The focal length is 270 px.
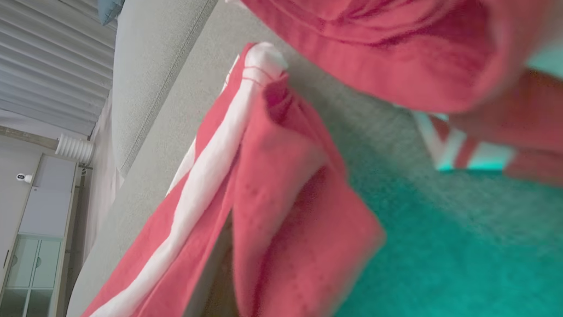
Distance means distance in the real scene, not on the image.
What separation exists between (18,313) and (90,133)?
8.774 ft

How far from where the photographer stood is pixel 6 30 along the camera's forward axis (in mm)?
2547

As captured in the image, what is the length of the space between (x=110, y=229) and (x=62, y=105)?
4.00m

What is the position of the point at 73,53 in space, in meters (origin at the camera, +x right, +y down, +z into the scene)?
(-2.456, -1.250, 2.958)

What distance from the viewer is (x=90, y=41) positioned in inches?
116.60

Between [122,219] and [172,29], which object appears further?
[172,29]

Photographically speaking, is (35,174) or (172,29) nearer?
(172,29)

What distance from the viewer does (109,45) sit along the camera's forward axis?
10.079ft

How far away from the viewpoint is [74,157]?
2.73m

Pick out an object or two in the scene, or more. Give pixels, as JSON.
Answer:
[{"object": "garment", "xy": [289, 209]}]

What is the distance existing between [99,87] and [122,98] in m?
3.48

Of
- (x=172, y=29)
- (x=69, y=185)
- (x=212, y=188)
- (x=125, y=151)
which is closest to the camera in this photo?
(x=212, y=188)

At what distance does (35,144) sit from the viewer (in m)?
2.78

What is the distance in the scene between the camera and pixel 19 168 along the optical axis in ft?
8.19

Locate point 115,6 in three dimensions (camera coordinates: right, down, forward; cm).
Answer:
(-82.0, -75.2, 126.0)

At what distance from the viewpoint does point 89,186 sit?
8.695 feet

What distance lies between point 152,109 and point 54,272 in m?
2.16

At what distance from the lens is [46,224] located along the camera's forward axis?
200.0 cm
